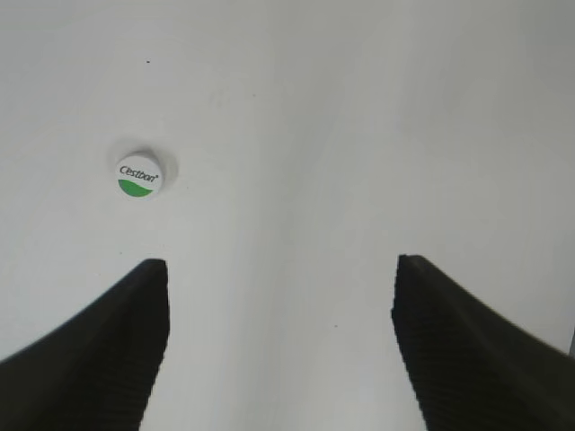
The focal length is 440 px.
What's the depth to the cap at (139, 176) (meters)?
0.289 meters

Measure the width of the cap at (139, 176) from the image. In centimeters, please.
2.9 centimeters

